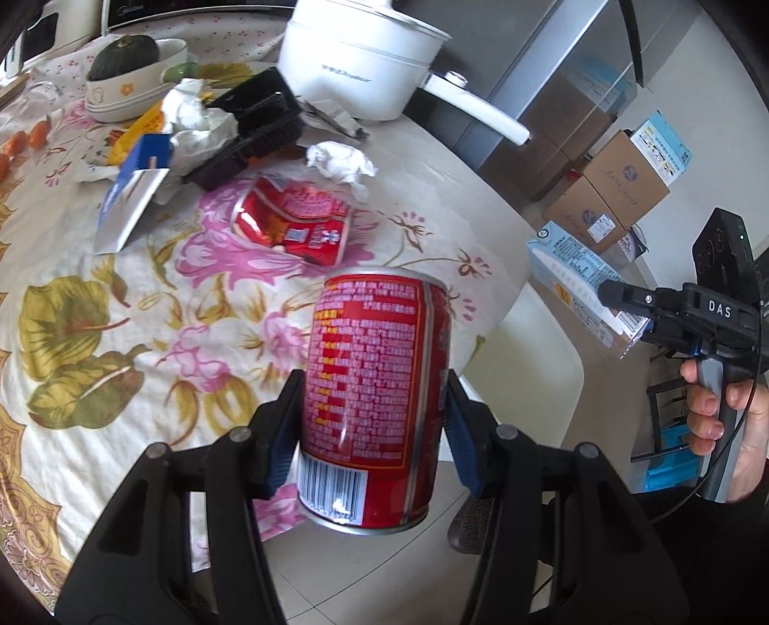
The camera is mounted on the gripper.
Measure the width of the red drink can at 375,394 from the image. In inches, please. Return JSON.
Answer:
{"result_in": 2.0}
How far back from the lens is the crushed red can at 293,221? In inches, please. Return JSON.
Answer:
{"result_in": 7.9}
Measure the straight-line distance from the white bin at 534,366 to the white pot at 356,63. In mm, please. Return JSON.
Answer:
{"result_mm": 527}
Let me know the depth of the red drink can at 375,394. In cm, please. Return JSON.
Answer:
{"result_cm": 8.8}
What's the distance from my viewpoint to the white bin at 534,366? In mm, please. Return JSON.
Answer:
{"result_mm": 445}
